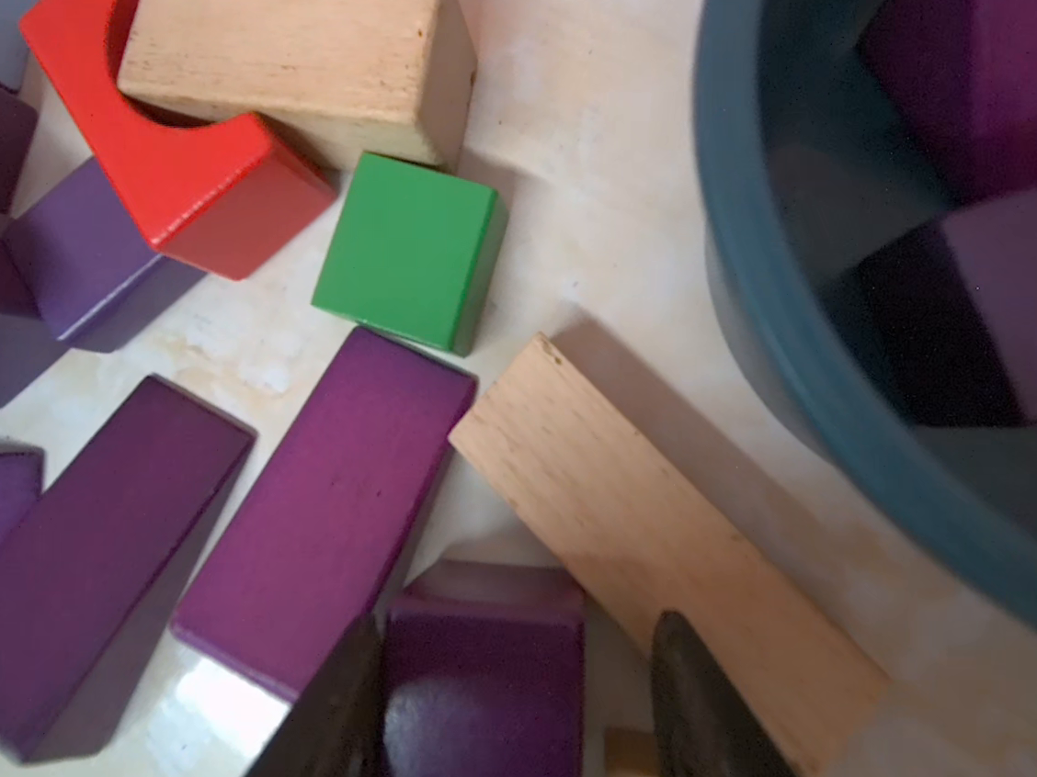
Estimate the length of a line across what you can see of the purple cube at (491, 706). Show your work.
Real size ≈ 2.7 cm
Endpoints: (387, 700), (583, 712)
Apparent size = sqrt((583 - 387)^2 + (712 - 700)^2) = 196 px
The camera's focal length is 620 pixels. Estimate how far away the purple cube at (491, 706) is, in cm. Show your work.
Depth = focal length * real size / apparent size = 620 * 2.7 / 196 = 8.5 cm
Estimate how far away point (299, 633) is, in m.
0.100
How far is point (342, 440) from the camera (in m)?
0.116
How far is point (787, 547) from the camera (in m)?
0.113
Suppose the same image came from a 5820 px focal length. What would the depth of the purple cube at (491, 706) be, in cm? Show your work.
Depth = focal length * real size / apparent size = 5820 * 2.7 / 196 = 80.2 cm
